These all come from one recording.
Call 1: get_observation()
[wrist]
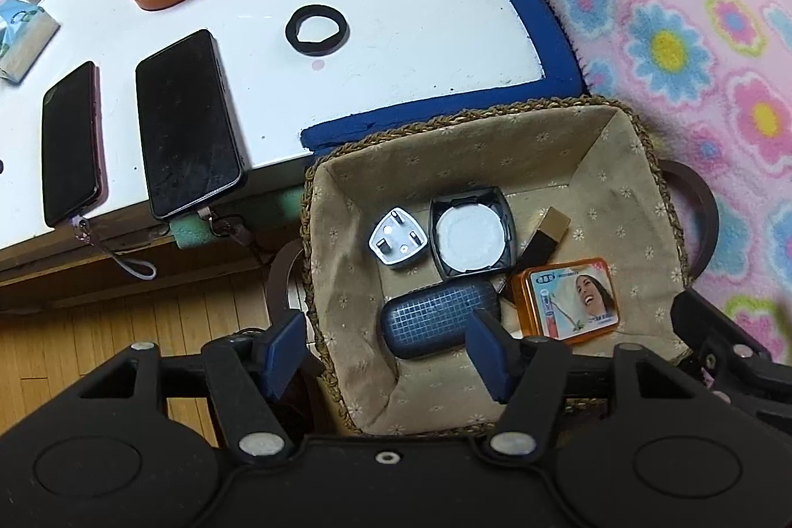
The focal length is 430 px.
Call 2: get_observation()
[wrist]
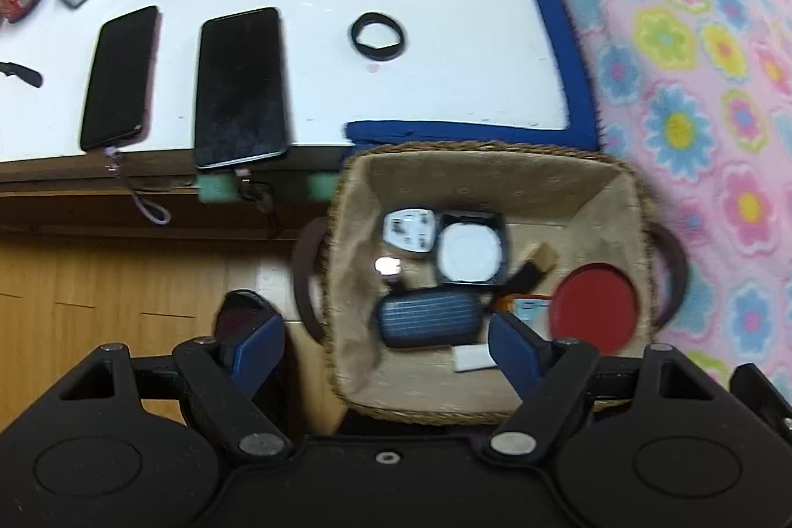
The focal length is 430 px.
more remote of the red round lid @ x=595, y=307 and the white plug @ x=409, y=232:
white plug
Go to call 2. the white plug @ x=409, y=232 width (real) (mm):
42
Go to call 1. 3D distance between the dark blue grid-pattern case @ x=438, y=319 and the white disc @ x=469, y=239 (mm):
67
